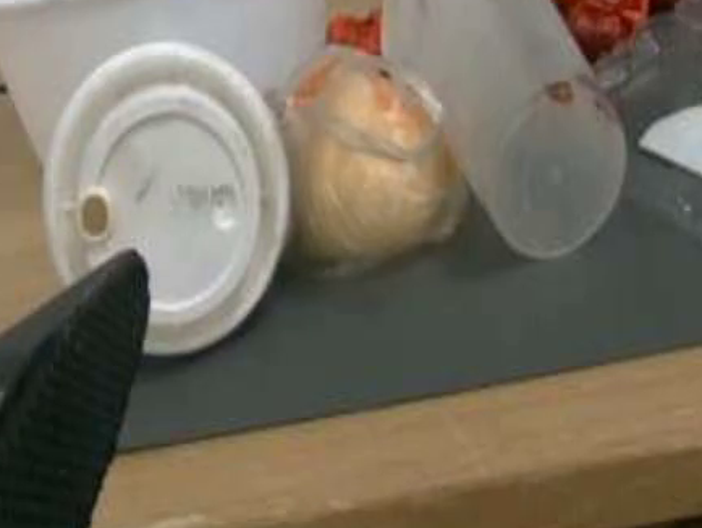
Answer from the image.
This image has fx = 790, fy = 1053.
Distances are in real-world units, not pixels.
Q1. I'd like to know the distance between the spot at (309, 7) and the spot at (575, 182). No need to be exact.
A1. ~21 cm

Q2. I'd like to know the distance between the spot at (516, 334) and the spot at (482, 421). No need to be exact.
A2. ~4 cm

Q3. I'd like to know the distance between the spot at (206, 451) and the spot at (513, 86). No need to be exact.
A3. ~15 cm

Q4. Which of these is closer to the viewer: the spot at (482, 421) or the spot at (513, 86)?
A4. The spot at (482, 421)

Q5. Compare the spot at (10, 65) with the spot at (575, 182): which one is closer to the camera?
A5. The spot at (575, 182)

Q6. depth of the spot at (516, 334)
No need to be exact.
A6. ~28 cm

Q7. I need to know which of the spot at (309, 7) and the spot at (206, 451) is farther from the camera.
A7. The spot at (309, 7)

